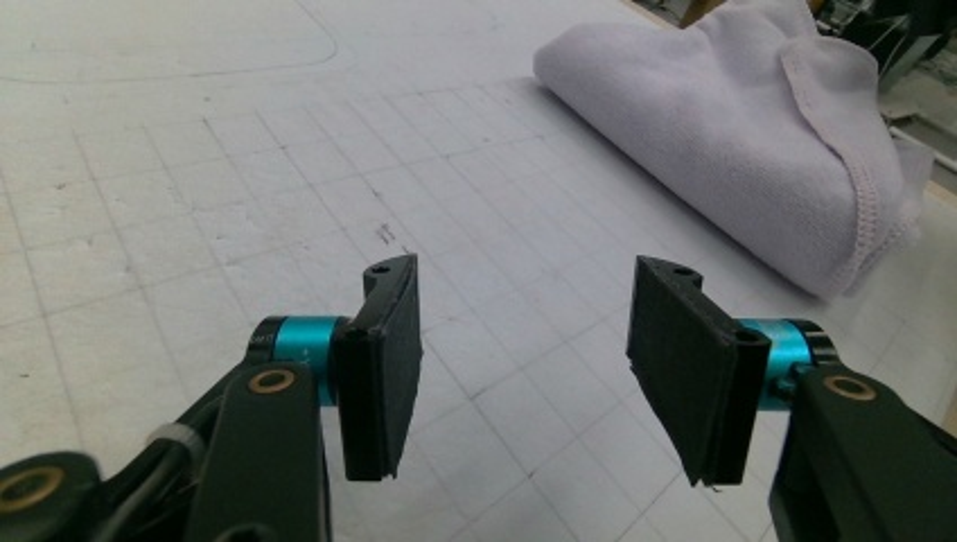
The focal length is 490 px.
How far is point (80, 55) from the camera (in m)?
0.188
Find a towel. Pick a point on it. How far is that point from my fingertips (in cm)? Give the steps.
Where the fingertips would meet: pixel (520, 303), depth ~ 11.4 cm
Towel: pixel (732, 100), depth ~ 23.1 cm
Ahead = object depth - fingertip depth = 23.1 - 11.4 = 11.7 cm
Right of the fingertips ~ 11.1 cm
Down from the fingertips ~ -8.8 cm
Straight-line distance = sqrt(ahead**2 + right**2 + down**2) = sqrt(11.7**2 + 11.1**2 + (-8.8)**2) = 18.4 cm
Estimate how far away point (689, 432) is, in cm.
7.8
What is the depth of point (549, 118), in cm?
25.9
